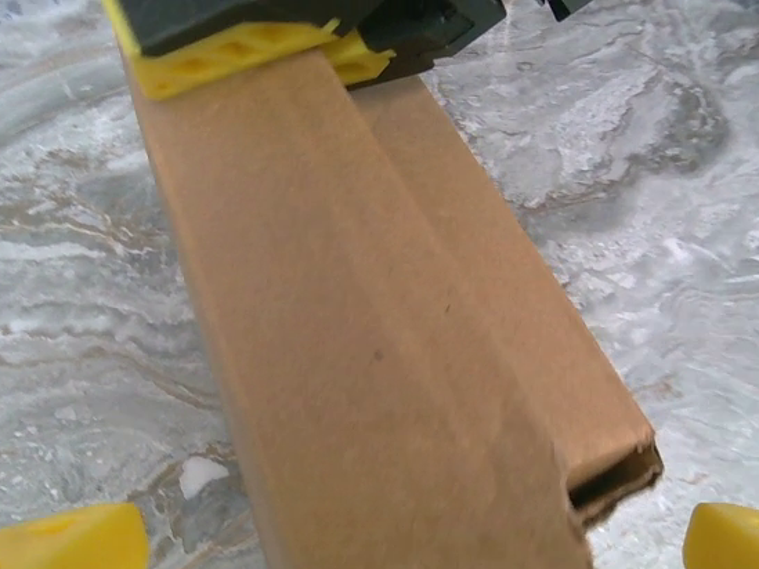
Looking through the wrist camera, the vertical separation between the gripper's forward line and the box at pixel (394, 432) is 2 cm up.
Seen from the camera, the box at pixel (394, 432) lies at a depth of 8 cm.
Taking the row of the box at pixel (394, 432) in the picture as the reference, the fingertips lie below it.
